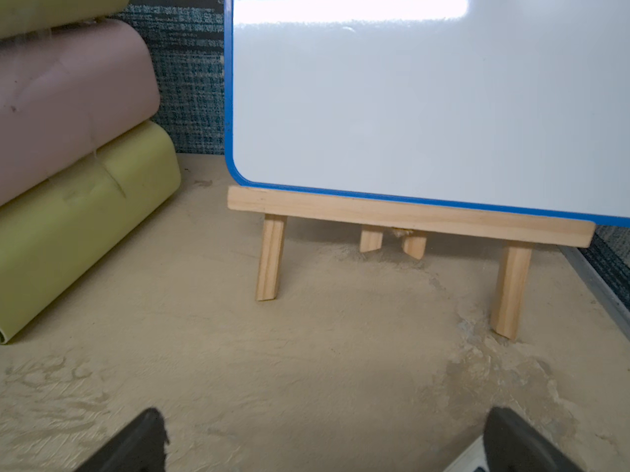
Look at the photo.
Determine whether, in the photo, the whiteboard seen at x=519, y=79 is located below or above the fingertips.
above
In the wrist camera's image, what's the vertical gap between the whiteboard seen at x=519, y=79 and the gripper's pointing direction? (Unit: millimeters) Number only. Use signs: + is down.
-78
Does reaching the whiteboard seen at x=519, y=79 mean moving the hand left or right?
right
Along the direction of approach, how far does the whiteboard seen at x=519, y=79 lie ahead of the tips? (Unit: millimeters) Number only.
153
